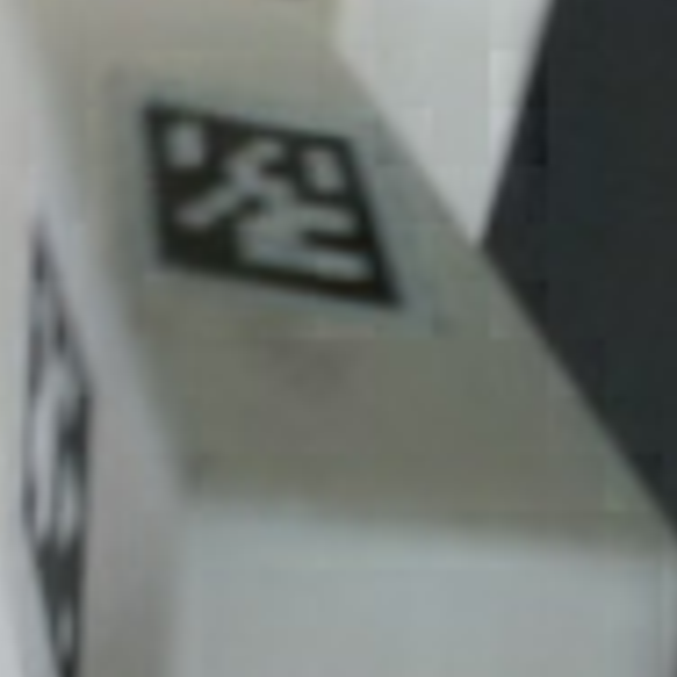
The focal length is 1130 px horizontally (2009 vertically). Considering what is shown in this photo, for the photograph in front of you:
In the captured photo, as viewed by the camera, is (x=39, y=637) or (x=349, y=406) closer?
(x=349, y=406)

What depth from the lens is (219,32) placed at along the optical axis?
0.409ft

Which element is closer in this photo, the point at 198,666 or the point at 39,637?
the point at 198,666

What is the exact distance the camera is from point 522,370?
3.68 inches

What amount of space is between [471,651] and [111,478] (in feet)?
0.093

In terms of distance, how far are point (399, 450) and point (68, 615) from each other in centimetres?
3.6

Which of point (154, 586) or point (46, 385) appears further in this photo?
point (46, 385)

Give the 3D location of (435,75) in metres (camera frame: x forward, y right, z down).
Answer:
(0.143, 0.012, -0.018)

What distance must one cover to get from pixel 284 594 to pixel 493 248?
10.9 cm

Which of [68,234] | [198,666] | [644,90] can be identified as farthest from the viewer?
[644,90]

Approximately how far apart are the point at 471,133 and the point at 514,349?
5.1 cm

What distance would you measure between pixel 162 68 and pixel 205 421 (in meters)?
0.042

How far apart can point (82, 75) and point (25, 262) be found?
0.013 meters

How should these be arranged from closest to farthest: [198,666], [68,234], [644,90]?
[198,666], [68,234], [644,90]

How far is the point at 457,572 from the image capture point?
0.258 ft

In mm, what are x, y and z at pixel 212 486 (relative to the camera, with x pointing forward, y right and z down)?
(75, -8, 5)

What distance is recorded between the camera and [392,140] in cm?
11.7

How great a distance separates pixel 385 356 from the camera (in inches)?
3.55

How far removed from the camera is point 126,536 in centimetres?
8.4

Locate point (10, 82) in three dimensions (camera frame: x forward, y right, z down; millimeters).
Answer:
(119, -35, -15)

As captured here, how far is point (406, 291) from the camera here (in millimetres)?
97

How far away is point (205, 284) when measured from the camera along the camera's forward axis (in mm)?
91

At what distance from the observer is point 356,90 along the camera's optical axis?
0.122 m
